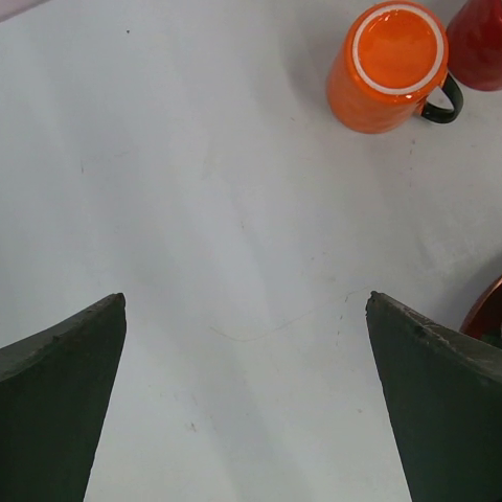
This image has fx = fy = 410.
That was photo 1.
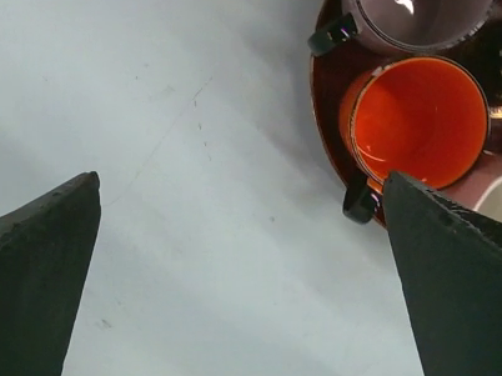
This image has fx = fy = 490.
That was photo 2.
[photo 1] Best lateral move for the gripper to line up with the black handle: right.
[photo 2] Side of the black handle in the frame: right.
